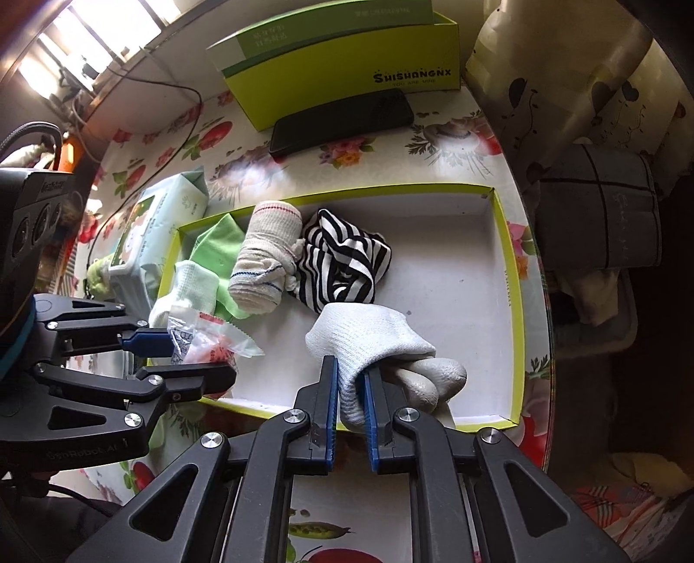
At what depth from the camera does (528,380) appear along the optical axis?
0.452 ft

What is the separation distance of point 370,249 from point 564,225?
392 mm

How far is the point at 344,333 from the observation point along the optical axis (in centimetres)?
12.5

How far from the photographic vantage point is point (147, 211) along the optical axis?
0.674 ft

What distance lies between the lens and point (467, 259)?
0.570 feet

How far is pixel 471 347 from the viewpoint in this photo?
0.156 metres

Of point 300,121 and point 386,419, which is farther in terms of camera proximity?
point 300,121

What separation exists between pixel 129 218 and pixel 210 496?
12.07 inches

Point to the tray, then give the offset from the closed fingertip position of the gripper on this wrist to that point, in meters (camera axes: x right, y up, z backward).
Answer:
(505, 259), offset (0.099, 0.058, -0.016)

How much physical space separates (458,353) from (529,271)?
79 millimetres

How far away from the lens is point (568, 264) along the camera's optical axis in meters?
0.348

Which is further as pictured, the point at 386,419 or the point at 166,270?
the point at 166,270

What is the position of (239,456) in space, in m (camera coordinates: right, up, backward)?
(-0.032, -0.048, -0.065)

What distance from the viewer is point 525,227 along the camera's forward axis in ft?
0.537

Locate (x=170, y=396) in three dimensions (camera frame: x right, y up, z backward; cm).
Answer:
(-8.1, -4.7, -9.7)

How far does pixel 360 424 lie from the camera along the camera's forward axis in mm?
106

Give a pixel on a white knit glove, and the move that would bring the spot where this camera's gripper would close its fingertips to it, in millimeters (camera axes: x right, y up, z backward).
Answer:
(364,333), offset (7, 18, 8)

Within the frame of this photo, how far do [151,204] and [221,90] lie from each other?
0.356 meters

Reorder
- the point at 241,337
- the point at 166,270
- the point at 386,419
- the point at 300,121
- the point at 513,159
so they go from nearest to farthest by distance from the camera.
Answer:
the point at 386,419 → the point at 241,337 → the point at 166,270 → the point at 300,121 → the point at 513,159
